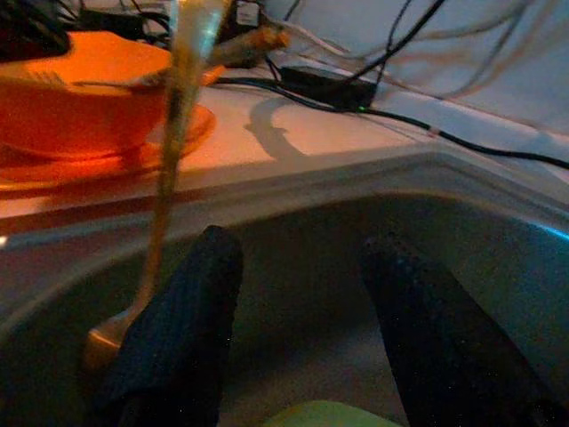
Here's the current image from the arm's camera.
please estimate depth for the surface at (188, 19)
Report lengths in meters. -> 0.106 meters
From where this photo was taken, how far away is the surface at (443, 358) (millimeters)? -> 64 millimeters
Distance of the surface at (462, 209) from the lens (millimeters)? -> 278 millimeters
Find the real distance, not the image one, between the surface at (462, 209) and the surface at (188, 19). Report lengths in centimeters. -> 24.8 centimeters
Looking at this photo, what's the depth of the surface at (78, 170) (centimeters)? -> 21.0 centimeters
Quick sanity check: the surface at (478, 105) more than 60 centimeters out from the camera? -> nope
